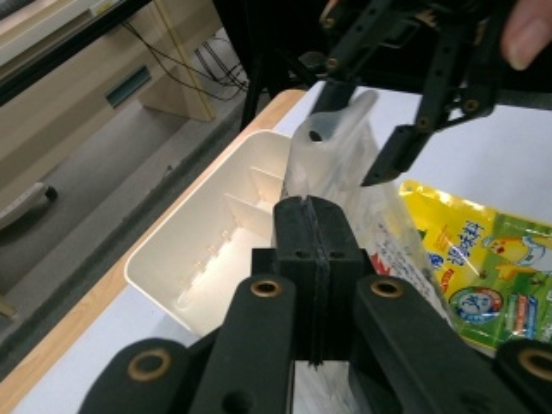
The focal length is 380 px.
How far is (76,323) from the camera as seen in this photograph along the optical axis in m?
0.480

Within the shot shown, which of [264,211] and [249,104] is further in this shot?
[249,104]

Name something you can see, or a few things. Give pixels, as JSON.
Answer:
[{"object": "film", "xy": [332, 147]}]

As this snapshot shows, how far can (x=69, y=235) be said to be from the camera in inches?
60.85

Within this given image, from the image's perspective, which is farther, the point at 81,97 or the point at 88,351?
the point at 81,97

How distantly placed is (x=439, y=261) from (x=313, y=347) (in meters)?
0.329

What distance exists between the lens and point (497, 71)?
16.3 centimetres

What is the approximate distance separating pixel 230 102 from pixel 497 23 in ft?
5.869

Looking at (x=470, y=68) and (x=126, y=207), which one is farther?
(x=126, y=207)

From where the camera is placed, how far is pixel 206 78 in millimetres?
1798

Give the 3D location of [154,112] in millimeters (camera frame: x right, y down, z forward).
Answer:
(-660, -509, 2008)

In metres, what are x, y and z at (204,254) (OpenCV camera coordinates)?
(-0.087, 0.057, 0.451)

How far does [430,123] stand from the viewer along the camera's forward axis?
7.18 inches

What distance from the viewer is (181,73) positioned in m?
1.609

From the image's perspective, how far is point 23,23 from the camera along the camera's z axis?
1.146 metres

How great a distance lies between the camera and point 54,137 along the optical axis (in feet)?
4.238

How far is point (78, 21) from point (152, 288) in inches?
48.12

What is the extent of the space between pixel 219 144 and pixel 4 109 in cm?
79.8
